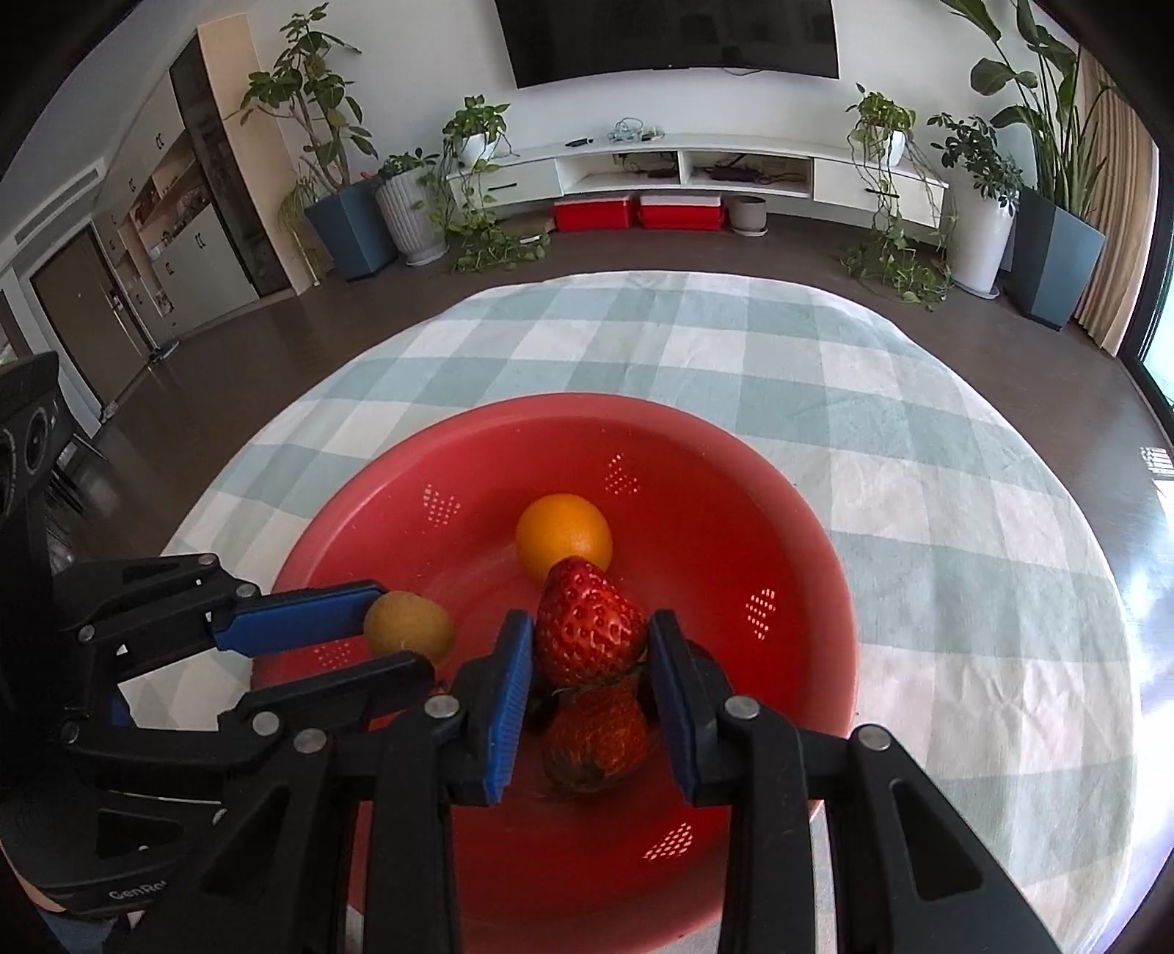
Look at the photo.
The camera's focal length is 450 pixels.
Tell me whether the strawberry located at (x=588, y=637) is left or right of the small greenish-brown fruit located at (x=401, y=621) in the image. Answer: Right.
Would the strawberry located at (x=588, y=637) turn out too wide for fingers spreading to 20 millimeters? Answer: Yep.
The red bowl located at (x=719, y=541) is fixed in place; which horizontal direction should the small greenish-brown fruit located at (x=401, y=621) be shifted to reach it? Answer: Right.
